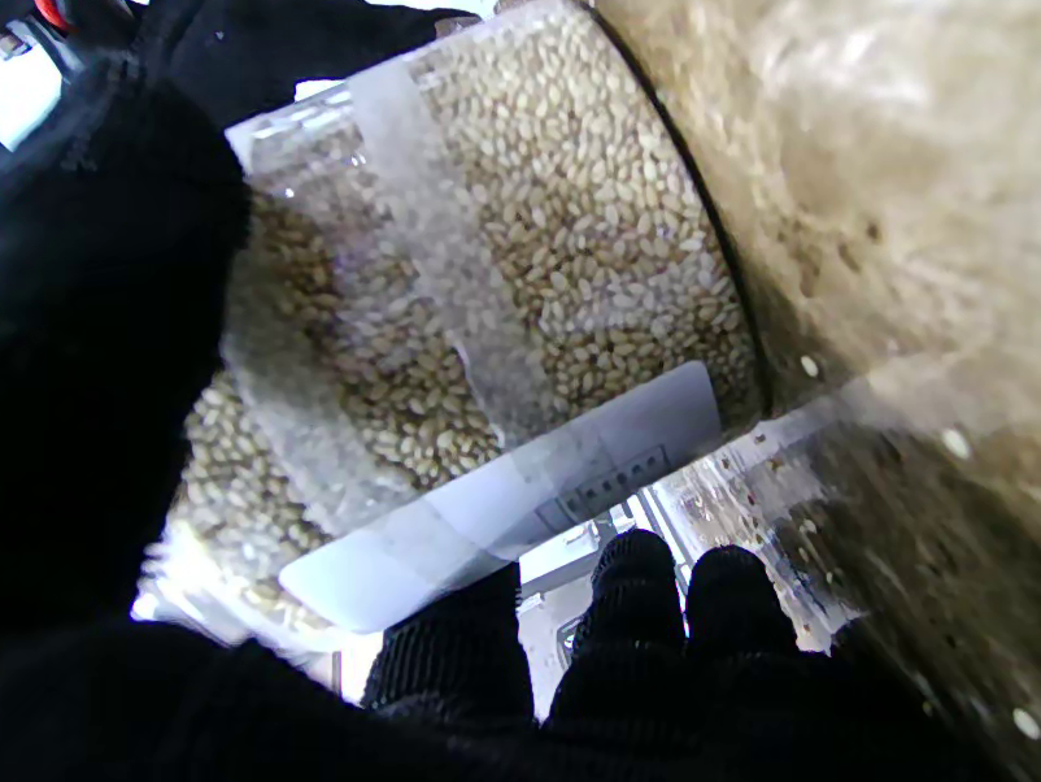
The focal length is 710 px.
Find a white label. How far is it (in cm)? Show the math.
Location: (431, 547)
Endpoints: (312, 608), (715, 404)
Size in the image = sqrt((715 - 312)^2 + (608 - 404)^2) = 452 px
Physical size ≈ 5.5 cm
Depth = focal length * physical size / size in the image = 710 * 5.5 / 452 = 8.6 cm
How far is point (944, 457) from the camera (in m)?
0.063
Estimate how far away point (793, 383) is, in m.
0.090
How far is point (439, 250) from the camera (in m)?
0.082
